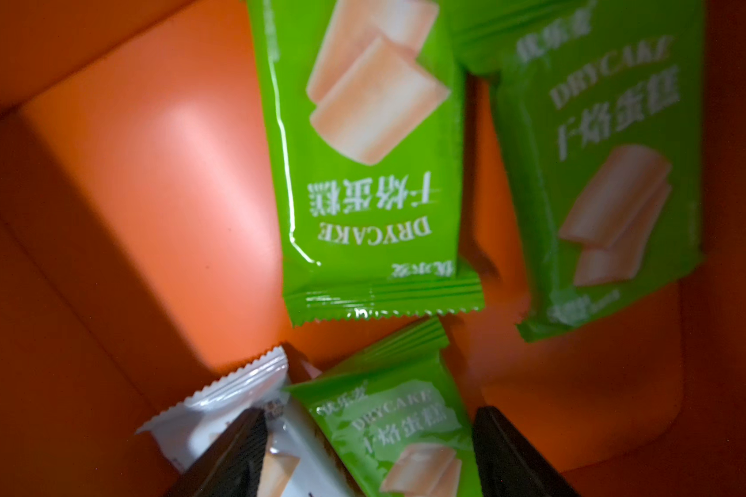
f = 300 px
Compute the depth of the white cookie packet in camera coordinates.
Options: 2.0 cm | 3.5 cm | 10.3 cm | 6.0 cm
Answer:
10.3 cm
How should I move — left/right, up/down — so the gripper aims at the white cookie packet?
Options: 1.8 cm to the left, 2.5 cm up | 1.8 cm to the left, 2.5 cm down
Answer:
1.8 cm to the left, 2.5 cm down
